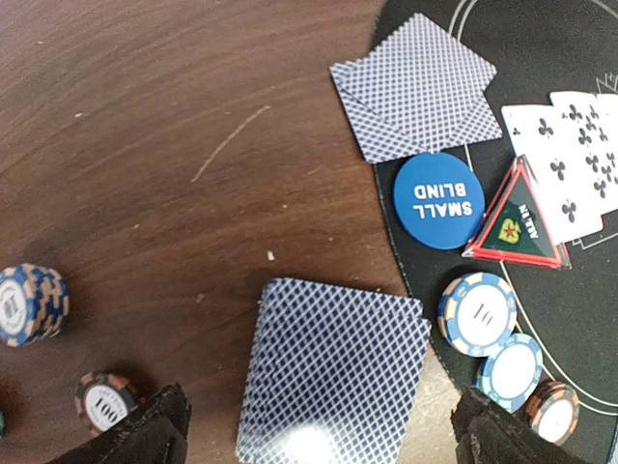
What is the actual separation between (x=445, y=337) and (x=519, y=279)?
0.173 feet

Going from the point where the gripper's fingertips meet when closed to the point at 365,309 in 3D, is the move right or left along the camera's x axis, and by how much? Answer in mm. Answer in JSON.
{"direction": "right", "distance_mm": 19}

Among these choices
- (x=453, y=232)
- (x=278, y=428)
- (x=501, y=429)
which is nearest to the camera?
(x=501, y=429)

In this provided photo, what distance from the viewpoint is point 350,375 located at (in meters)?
0.130

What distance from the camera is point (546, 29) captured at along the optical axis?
175 mm

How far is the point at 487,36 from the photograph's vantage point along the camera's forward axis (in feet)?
0.553

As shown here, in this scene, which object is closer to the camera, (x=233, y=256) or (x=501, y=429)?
(x=501, y=429)

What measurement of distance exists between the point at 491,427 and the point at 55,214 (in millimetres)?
223

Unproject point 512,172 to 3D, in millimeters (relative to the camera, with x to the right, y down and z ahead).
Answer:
(106, -38, 153)

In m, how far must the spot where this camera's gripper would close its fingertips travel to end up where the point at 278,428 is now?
0.046

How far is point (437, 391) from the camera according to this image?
0.468 ft

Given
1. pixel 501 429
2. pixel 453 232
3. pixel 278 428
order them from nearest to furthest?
pixel 501 429 < pixel 278 428 < pixel 453 232

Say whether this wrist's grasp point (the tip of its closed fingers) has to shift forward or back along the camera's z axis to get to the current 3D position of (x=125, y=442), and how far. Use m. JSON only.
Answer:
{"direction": "back", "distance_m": 0.036}

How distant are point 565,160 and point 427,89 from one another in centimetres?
10.0

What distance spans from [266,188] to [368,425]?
0.387ft

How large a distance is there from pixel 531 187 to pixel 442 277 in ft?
0.243

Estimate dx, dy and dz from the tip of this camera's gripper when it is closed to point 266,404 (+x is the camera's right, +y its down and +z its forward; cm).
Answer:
(-2.3, 1.6, 3.3)

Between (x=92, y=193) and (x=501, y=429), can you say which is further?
(x=92, y=193)

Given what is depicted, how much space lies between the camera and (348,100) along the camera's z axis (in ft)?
0.514

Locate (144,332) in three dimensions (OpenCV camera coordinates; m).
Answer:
(-0.085, 0.045, 0.141)

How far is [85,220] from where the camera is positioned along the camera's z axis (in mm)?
147

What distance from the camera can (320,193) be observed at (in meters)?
0.153

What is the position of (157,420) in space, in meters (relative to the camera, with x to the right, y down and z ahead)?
(-0.044, 0.049, 0.073)

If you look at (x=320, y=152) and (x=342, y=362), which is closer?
(x=342, y=362)

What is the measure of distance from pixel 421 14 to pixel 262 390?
228 millimetres

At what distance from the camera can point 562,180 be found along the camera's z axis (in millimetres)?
156

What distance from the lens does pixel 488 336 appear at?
134 mm
